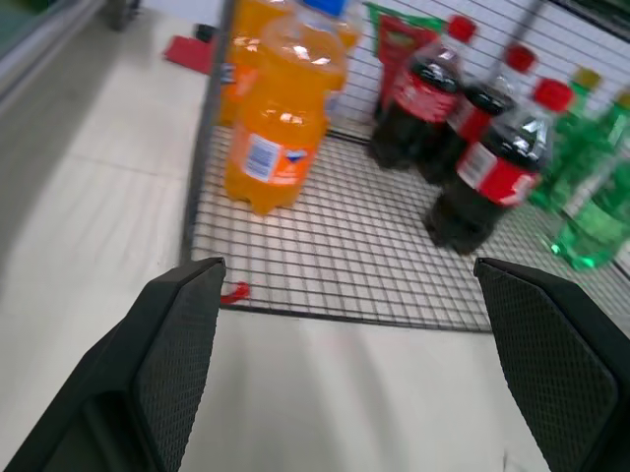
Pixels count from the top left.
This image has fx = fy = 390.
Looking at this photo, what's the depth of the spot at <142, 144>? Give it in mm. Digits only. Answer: 319
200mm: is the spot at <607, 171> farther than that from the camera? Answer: Yes.
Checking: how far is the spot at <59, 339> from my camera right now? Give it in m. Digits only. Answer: 0.183
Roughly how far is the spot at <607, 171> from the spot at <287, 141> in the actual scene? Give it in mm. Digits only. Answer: 347
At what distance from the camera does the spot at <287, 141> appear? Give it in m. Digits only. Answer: 0.261
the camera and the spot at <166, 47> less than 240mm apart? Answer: No.
